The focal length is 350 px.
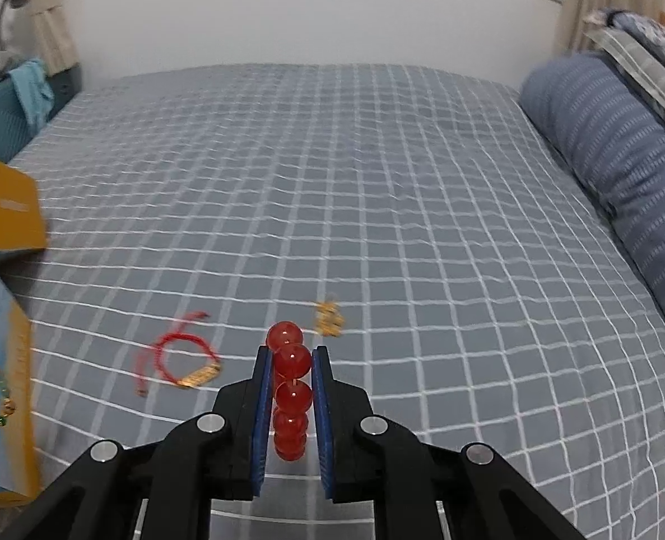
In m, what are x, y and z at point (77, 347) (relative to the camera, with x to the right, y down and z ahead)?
(-0.272, 0.084, 0.290)

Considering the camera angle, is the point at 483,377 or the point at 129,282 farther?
the point at 129,282

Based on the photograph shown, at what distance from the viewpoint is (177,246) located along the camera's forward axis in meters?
0.421

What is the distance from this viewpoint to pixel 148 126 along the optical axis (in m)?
0.714

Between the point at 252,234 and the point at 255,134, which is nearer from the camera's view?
the point at 252,234

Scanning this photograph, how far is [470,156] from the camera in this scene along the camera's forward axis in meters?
0.659

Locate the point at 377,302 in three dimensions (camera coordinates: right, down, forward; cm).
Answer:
(4.9, 3.5, 37.3)

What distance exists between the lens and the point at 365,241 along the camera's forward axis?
45.1cm

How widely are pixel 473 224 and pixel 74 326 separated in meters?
0.558

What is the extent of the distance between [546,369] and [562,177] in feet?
1.814

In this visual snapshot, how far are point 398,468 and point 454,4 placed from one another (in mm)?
1133

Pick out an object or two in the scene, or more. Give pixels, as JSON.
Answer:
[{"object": "striped blue pillow", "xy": [640, 200]}, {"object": "red bead bracelet", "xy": [289, 389]}]

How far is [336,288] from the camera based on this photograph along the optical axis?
15.20 inches

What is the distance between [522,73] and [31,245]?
1334 mm

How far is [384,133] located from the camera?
2.288 feet

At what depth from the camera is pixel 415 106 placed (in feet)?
2.535

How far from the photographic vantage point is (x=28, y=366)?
260 millimetres

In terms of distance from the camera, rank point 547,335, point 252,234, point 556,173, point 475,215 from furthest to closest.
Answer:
1. point 556,173
2. point 475,215
3. point 252,234
4. point 547,335
